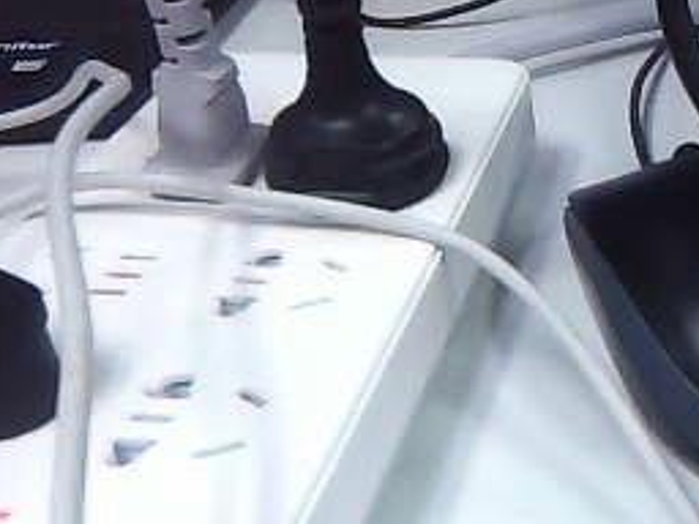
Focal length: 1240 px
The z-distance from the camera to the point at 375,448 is 0.199 m.
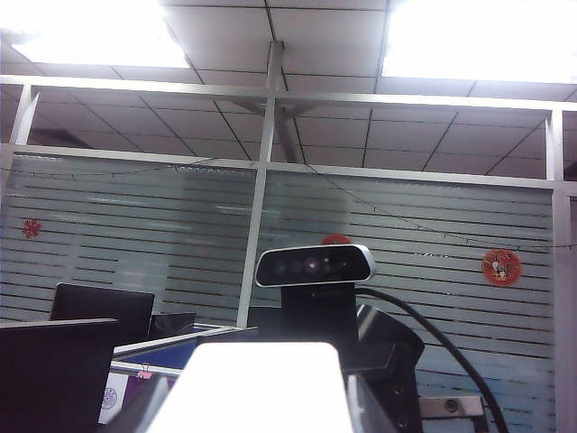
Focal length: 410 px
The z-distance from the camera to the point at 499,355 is 0.954 m.
